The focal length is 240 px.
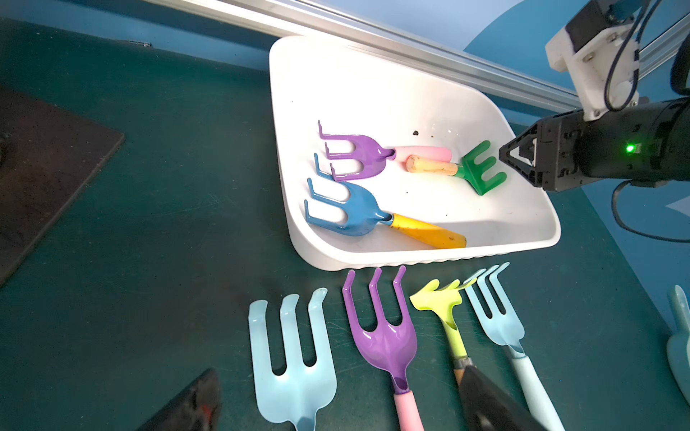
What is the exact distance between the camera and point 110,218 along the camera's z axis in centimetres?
19.4

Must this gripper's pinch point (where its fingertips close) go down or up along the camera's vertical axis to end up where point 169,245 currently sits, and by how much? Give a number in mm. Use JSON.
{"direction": "up", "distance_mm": 37}

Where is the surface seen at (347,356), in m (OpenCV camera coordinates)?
(0.005, 0.108, 0.218)

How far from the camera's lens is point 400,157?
13.08 inches

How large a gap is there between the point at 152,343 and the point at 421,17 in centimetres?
44.5

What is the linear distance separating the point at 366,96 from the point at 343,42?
2.66 inches

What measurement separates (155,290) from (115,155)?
12.3 centimetres

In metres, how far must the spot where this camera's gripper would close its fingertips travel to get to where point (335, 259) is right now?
0.09

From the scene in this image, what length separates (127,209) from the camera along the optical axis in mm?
201

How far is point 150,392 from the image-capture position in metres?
0.16

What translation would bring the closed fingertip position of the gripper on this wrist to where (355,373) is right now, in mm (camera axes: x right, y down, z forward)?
(13, 71, 120)

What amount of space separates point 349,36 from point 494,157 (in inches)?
10.15

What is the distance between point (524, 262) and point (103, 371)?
47.4 cm

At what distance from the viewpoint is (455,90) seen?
1.205ft

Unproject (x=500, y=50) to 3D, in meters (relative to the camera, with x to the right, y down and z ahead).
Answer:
(0.255, -0.266, 0.387)

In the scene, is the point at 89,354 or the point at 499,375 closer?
the point at 89,354

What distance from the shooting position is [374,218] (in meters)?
0.27

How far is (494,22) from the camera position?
1.144ft

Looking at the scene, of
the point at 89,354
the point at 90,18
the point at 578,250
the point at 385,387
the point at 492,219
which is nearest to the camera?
the point at 89,354

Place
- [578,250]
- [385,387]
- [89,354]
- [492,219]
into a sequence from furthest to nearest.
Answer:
[578,250] → [492,219] → [385,387] → [89,354]

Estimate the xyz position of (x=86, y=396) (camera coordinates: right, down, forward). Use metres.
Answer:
(-0.162, 0.100, 0.152)

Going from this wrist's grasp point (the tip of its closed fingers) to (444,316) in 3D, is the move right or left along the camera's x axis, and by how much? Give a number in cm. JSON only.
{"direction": "right", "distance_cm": 11.2}

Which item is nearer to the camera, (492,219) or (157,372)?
(157,372)

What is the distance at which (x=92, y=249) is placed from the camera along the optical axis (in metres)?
0.18

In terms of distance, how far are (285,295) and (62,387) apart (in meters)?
0.15

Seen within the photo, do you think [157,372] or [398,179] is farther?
[398,179]

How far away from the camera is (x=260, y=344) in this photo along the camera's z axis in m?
0.19
